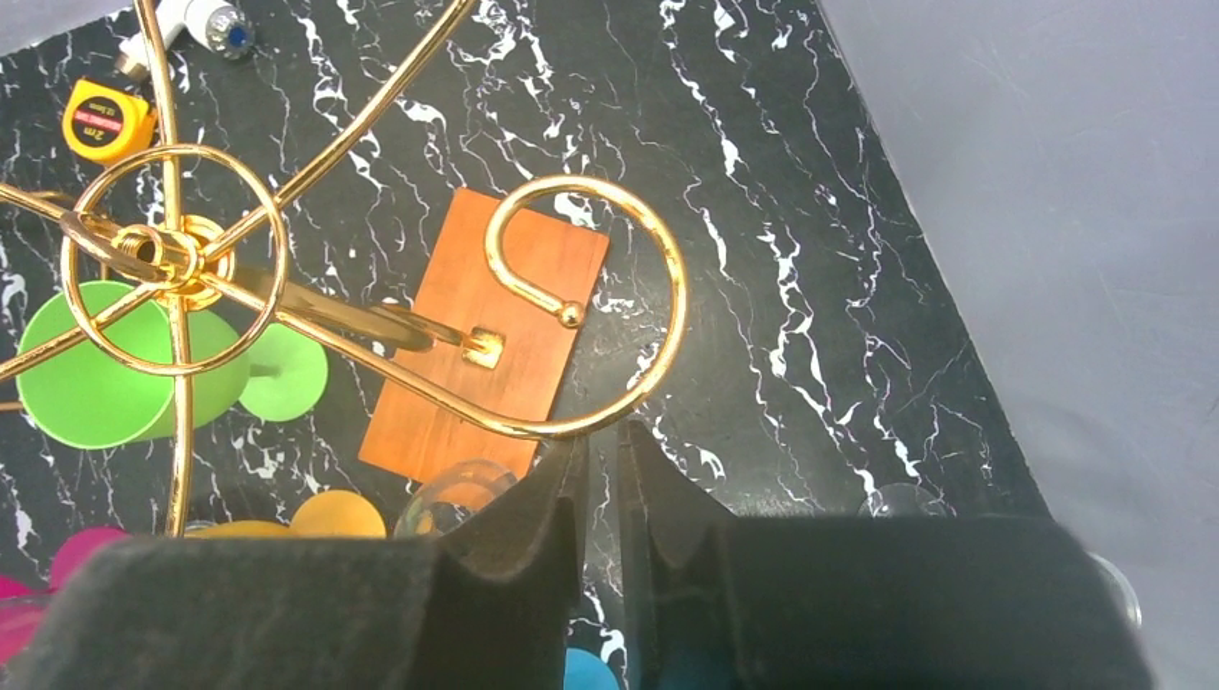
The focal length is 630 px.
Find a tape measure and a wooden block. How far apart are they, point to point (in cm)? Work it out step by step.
Tape measure: pixel (108, 115), depth ≈ 46.7 cm
Wooden block: pixel (417, 439), depth ≈ 44.8 cm
Difference across the image ≈ 34.2 cm
Depth difference = 46.7 - 44.8 = 1.9 cm
Straight-line distance = sqrt(difference across the image^2 + depth difference^2) = sqrt(34.2^2 + 1.9^2) = 34.3 cm
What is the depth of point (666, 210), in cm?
47.5
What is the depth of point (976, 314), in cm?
44.4
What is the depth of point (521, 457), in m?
0.444
